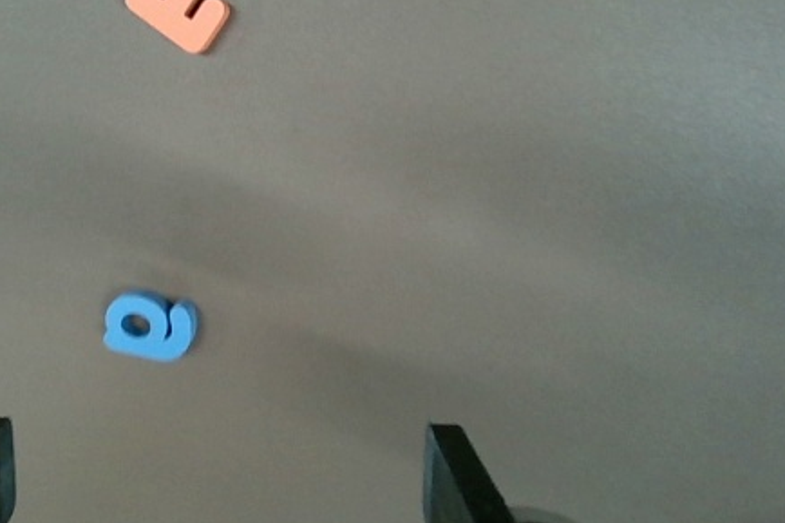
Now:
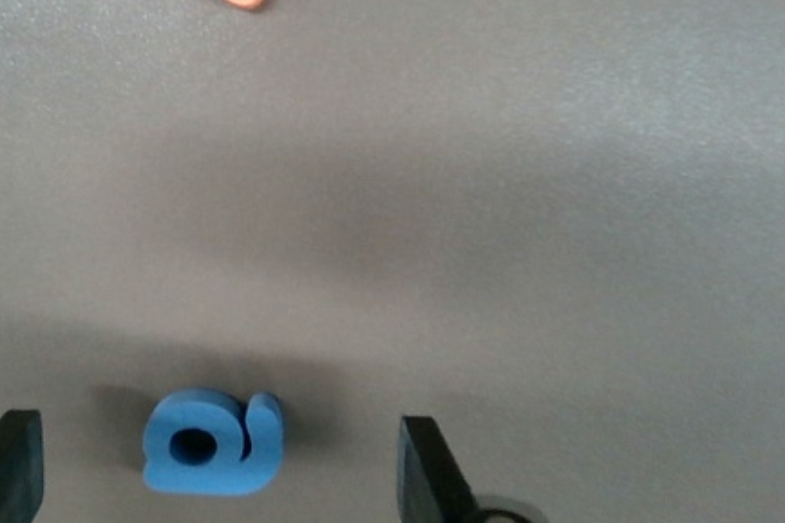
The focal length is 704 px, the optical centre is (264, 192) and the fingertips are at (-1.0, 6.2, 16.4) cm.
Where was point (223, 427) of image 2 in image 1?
[155, 316]
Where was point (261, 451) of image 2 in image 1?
[178, 335]
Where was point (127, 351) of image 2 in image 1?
[102, 259]
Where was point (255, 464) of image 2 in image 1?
[174, 342]
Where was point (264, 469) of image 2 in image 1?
[180, 346]
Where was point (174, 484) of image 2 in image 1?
[122, 347]
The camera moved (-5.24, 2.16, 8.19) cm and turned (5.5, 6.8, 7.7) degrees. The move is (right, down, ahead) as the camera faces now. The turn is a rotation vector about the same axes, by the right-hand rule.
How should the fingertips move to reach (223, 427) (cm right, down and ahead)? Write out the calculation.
Match in image 1: (155, 316)
Lens distortion: small
Without the rotation = (155, 316) rotated by (-5.5, -6.8, -7.7) degrees = (87, 411)
Shift in x = 87 - 223 = -136 px
Pixels from centre = 87 - 264 = -177 px
Depth = (focal length * move right - pixels from centre * move ahead) / shift = (704 * (-5.24) - (-177) * 8.19) / (-136) = (-3688.96 - (-1449.63)) / (-136) = -2239.33 / (-136) = 16.5 cm
Right of the camera = (x - centre x) * depth / focal length = (223 - 264) * 16.5 / 704 = -1.0 cm
Down from the camera = (y - centre y) * depth / focal length = (427 - 192) * 16.5 / 704 = 5.5 cm
From the fingertips = (right, down, depth) - fingertips = (-1.0, 5.5, 16.5) - (-1.0, 6.2, 16.4) = (0.0, -0.7, 0.1) cm
Is that point where the fingertips would close? yes
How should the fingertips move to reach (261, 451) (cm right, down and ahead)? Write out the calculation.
Match in image 1: (178, 335)
Lens distortion: small
Without the rotation = (178, 335) rotated by (-5.5, -6.8, -7.7) degrees = (114, 427)
Shift in x = 114 - 261 = -147 px
Pixels from centre = 114 - 264 = -150 px
Depth = (focal length * move right - pixels from centre * move ahead) / shift = (704 * (-5.24) - (-150) * 8.19) / (-147) = (-3688.96 - (-1228.5)) / (-147) = -2460.46 / (-147) = 16.7 cm
Right of the camera = (x - centre x) * depth / focal length = (261 - 264) * 16.7 / 704 = -0.1 cm
Down from the camera = (y - centre y) * depth / focal length = (451 - 192) * 16.7 / 704 = 6.1 cm
From the fingertips = (right, down, depth) - fingertips = (-0.1, 6.1, 16.7) - (-1.0, 6.2, 16.4) = (0.9, -0.1, 0.3) cm
Is that point where the fingertips would close? yes
